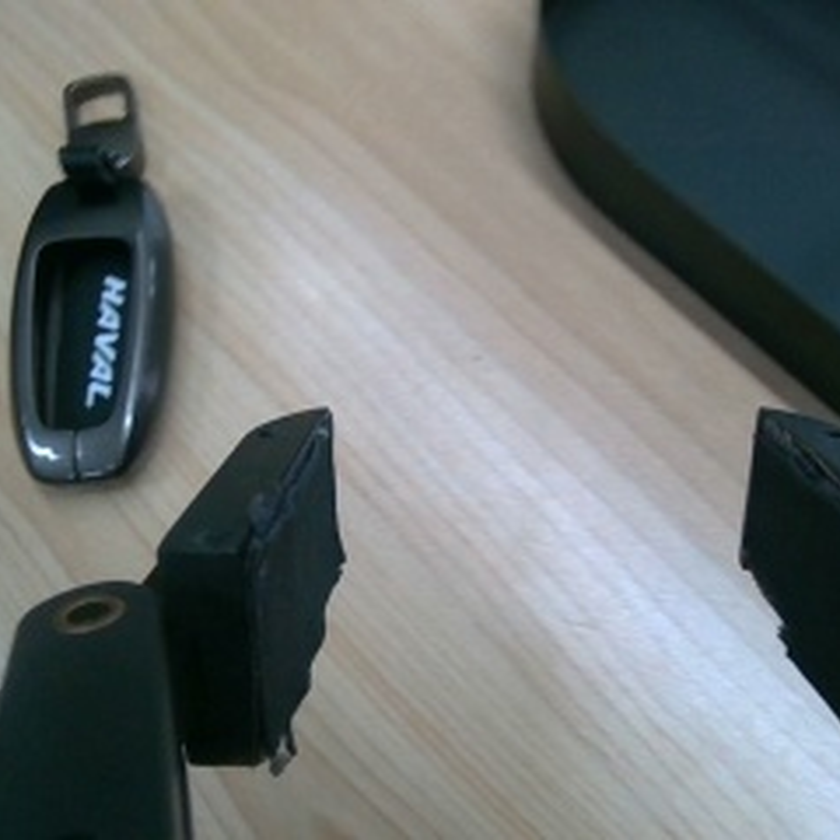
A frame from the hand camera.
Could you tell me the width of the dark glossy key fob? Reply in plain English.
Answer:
3.9 cm
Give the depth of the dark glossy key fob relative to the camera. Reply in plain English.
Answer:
It's roughly 19.7 cm from the lens.
